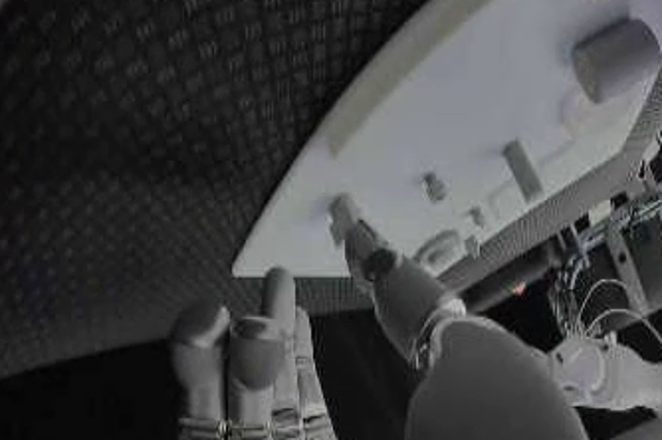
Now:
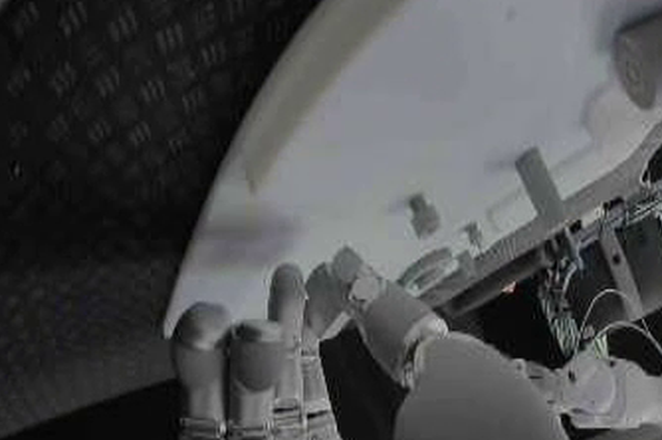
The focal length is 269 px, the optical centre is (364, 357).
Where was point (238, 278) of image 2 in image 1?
[297, 230]
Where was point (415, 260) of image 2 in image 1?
[428, 239]
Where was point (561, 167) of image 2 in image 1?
[548, 160]
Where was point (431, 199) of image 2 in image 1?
[440, 174]
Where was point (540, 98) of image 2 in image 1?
[516, 103]
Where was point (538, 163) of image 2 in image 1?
[521, 153]
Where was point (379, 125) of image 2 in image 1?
[410, 122]
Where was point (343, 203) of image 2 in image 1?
[383, 172]
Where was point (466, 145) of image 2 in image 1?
[465, 137]
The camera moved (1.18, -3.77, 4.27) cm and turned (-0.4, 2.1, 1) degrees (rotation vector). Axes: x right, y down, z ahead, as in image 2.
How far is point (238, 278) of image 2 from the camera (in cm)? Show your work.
In image 1: (297, 230)
Lens distortion: too large to triangulate
Depth ≈ 13.0 cm
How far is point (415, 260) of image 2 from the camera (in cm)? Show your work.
In image 1: (428, 239)
Lens distortion: too large to triangulate
Depth ≈ 25.8 cm
